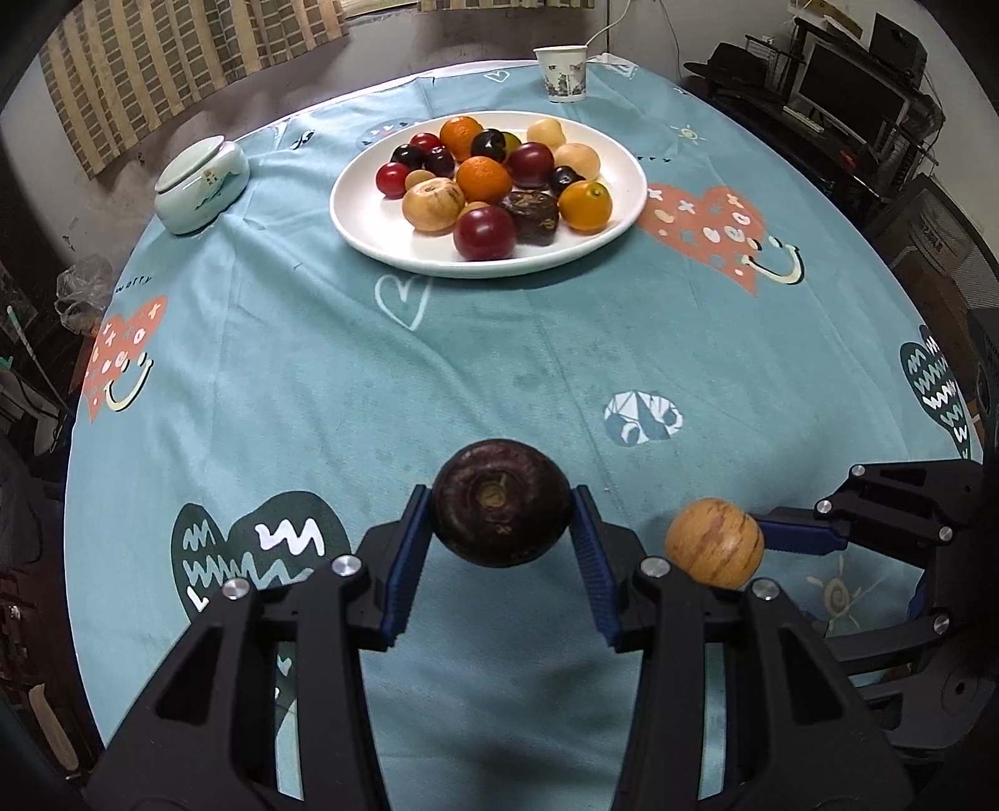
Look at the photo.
- If this camera image were flipped horizontally once, which side of the striped fruit seen at (713, 543) would the dark purple fruit seen at (501, 510) be on: right or left? Format: JSON
- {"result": "right"}
- In the horizontal range covered by the dark purple fruit seen at (501, 510) and the striped fruit seen at (713, 543), is the dark purple fruit seen at (501, 510) at the right or left end? Format: JSON
- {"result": "left"}
